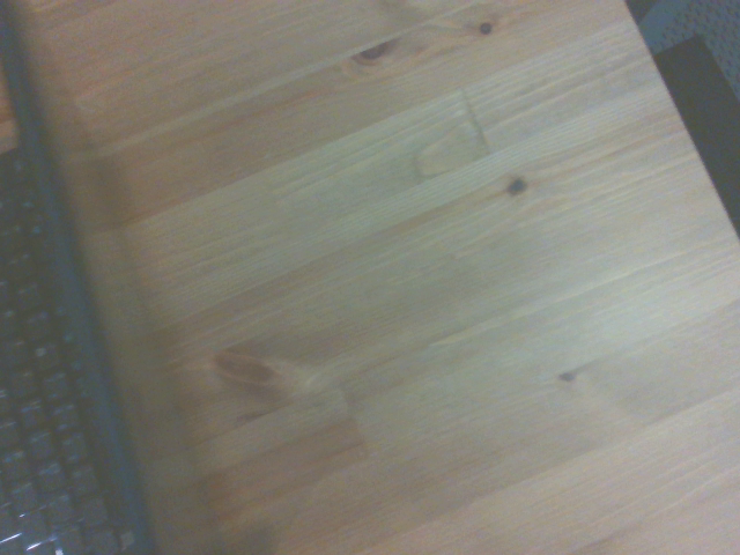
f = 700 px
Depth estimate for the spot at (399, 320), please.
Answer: The depth is 41.6cm.
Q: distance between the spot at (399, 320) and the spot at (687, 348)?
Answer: Estimated: 16.9cm.
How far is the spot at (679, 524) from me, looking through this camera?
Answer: Roughly 40.2cm.
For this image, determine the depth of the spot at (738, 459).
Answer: Maybe 40.6cm.
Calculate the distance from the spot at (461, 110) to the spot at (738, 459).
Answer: Roughly 26.1cm in a straight line.
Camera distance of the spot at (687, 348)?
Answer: About 41.4cm.
